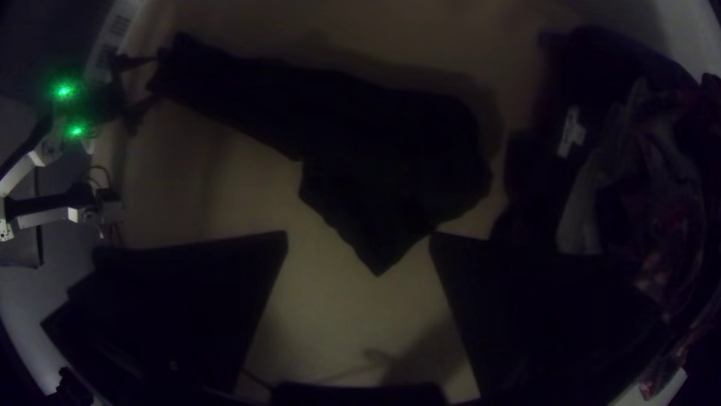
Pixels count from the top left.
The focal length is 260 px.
Question: How far does the camera sit from the spot at (234, 184)?
(A) 16.9 cm (B) 32.2 cm (C) 61.5 cm
Answer: (B)

Question: How far does the camera sit from the spot at (324, 262)?
(A) 57.7 cm (B) 29.7 cm
Answer: (B)

Question: How far does the camera sit from the spot at (491, 155)?
(A) 7.1 cm (B) 25.8 cm (C) 13.5 cm
Answer: (B)

Question: How far does the camera sit from the spot at (582, 171)?
(A) 9.8 cm (B) 15.4 cm
Answer: (B)

Question: How far does the camera sit from the spot at (185, 182)?
(A) 34.4 cm (B) 233.7 cm (C) 123.4 cm (D) 65.1 cm
Answer: (A)

Question: How far does the camera sit from the spot at (347, 39)?
(A) 109.0 cm (B) 56.3 cm (C) 29.1 cm
Answer: (C)

Question: Say the depth of the spot at (260, 182).
(A) 31.4 cm (B) 47.4 cm
Answer: (A)

Question: For the log: distance between the spot at (582, 171) and the spot at (260, 182)?
(A) 57.8 cm (B) 34.9 cm
Answer: (B)

